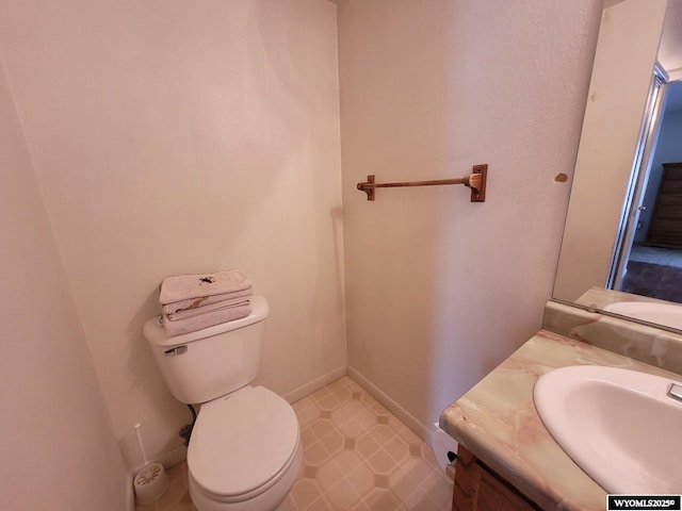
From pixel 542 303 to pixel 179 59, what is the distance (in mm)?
1605

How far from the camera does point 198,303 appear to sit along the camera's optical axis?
105cm

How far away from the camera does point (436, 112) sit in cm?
109

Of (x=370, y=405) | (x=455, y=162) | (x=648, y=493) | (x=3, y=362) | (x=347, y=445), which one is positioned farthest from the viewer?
(x=370, y=405)

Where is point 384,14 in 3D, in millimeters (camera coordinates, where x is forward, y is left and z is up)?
(1205, -189, 1055)

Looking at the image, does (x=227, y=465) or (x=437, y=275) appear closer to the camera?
(x=227, y=465)

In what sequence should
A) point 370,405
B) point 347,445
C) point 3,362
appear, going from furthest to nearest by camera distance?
1. point 370,405
2. point 347,445
3. point 3,362

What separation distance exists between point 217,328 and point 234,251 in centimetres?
39

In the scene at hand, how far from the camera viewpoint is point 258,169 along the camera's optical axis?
1.33 meters

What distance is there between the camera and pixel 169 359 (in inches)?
41.0

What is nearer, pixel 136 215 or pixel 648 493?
pixel 648 493

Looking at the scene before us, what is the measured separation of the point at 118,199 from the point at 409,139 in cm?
120

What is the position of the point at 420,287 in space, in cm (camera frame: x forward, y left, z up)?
(129, -37, -15)

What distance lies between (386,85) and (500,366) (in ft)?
3.97

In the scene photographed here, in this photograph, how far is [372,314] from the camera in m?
1.60

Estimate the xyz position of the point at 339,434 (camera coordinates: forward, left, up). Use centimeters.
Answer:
(149, 1, -97)

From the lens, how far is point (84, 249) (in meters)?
1.02

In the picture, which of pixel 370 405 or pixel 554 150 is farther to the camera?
pixel 370 405

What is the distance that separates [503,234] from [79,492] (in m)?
1.43

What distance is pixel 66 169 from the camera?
958 mm

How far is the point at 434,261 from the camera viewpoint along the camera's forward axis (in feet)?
3.95

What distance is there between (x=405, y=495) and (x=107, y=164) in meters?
1.79

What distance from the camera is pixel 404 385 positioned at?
1490 mm
